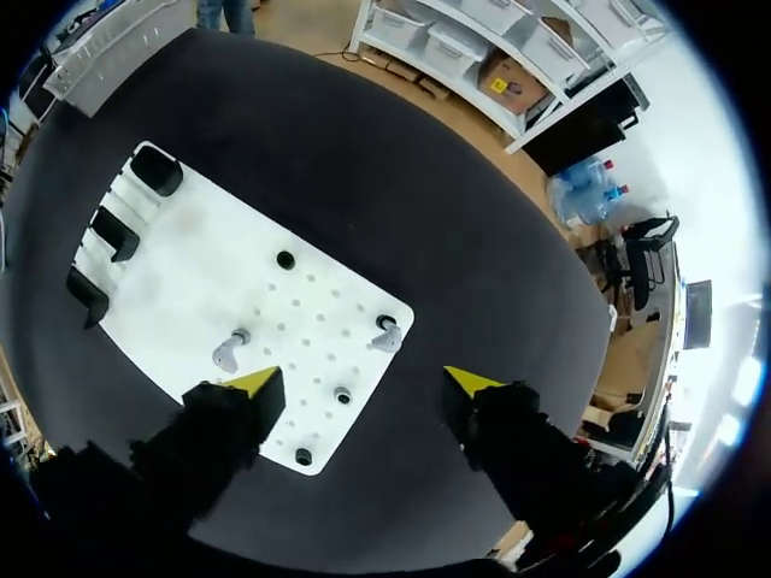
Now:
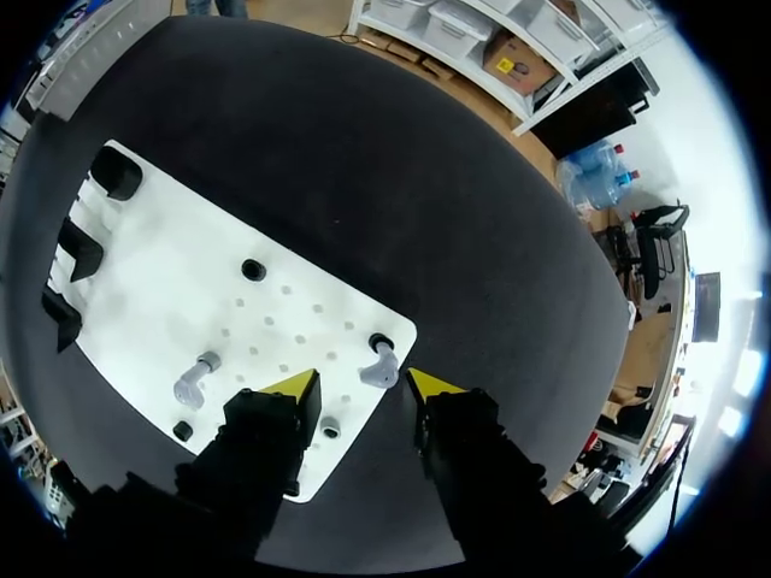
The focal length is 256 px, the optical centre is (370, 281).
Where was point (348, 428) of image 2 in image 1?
[359, 394]
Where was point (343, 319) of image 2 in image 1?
[356, 303]
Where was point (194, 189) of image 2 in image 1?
[230, 191]
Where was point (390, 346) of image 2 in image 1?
[394, 323]
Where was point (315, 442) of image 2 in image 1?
[327, 412]
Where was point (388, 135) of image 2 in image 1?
[393, 157]
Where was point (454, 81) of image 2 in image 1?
[449, 100]
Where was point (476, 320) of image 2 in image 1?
[463, 310]
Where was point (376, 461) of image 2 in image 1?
[380, 434]
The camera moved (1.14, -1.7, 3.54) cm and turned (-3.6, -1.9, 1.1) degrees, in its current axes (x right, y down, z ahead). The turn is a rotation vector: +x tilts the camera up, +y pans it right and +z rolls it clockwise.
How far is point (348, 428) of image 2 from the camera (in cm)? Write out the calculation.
Match in image 1: (359, 394)
Lens distortion: too large to triangulate
Estimated depth ≈ 13.7 cm
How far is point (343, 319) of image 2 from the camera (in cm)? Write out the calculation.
Match in image 1: (356, 303)
Lens distortion: small
Corrected for the turn = (356, 303) rotated by (3.6, 1.9, -1.1) degrees = (365, 287)
Disparity in y = 287 − 319 = -32 px
Pixels from centre = 287 − 281 = 6 px
Depth = (focal length × move down − pixels from centre × move ahead) / disparity = (256 × (-1.7) − 6 × 3.54) / (-32) = (-435.2 − 21.24) / (-32) = -456.44 / (-32) = 14.3 cm
